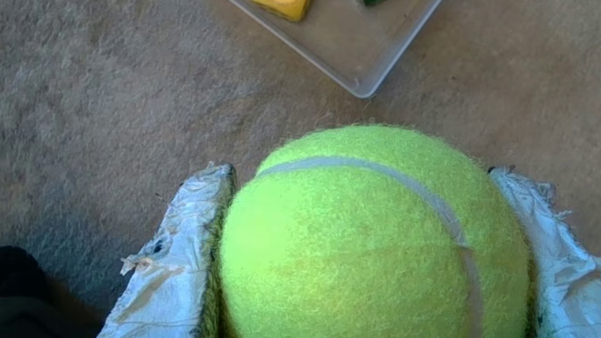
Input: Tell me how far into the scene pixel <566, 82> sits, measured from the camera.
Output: 19.7 inches.
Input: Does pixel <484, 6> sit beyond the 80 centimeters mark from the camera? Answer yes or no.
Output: No.
